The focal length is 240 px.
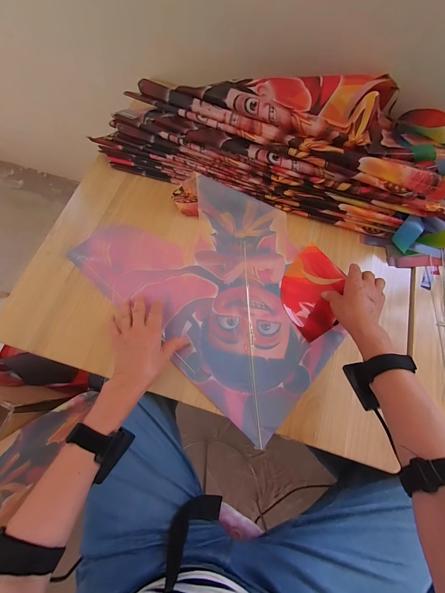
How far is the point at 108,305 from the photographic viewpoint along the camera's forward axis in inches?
18.49

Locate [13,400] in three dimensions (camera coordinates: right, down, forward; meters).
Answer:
(-0.465, 0.231, 0.533)

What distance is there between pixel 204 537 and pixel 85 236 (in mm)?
583

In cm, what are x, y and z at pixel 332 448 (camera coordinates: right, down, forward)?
(18.6, 25.6, 40.4)

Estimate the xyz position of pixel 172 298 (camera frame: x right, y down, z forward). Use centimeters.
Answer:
(-9.9, 0.4, 47.6)

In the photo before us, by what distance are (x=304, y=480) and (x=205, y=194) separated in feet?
3.056

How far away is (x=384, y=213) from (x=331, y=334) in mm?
288

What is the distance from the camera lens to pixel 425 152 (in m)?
0.500

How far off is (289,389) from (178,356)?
0.210 meters

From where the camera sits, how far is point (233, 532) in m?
0.422

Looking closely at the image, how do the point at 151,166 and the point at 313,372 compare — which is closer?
the point at 313,372

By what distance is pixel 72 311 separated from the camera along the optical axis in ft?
1.516

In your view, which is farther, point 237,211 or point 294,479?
point 294,479

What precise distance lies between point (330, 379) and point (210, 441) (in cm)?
58.9

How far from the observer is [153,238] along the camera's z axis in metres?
0.518

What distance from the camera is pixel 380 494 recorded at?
0.405 meters

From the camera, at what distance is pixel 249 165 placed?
1.720ft

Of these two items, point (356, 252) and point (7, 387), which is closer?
point (356, 252)

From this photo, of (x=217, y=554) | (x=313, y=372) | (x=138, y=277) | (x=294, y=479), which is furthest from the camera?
(x=294, y=479)

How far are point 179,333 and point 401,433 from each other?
35.4cm

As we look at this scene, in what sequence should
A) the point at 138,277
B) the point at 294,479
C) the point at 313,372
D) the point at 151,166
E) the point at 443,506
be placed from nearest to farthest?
the point at 443,506 < the point at 313,372 < the point at 138,277 < the point at 151,166 < the point at 294,479

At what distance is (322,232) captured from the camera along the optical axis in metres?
0.544

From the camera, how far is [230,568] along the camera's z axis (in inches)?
12.85
